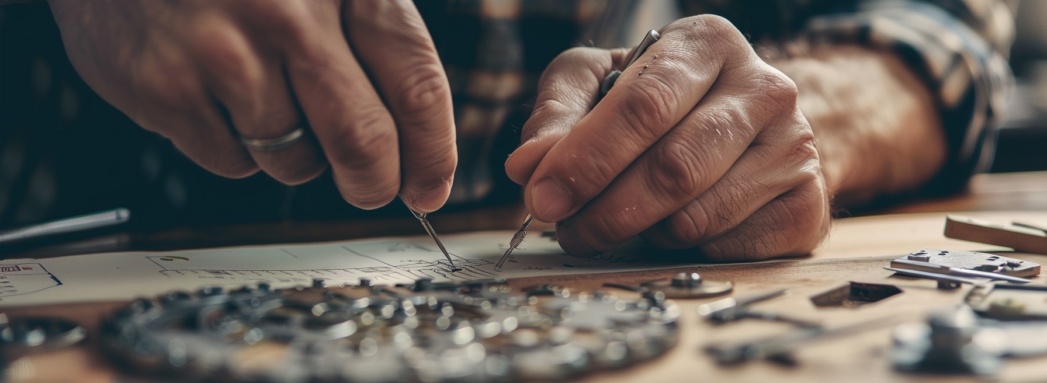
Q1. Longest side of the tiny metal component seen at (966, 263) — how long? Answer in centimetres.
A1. 4.6 cm.

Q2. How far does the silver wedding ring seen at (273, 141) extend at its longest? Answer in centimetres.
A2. 1.9 cm.

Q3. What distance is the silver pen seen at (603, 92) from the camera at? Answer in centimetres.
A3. 35.7 cm.

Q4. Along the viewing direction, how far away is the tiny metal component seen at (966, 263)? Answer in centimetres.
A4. 29.5 cm.

